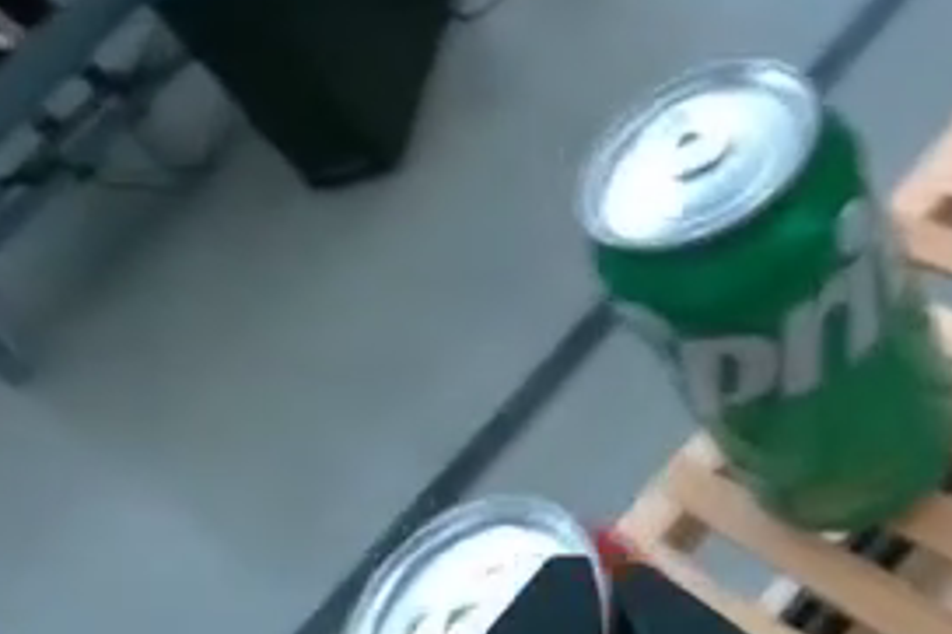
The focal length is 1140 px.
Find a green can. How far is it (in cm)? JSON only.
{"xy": [761, 281], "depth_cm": 23.5}
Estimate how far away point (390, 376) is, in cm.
207.3
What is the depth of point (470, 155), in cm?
234.0
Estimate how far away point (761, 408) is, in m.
0.264
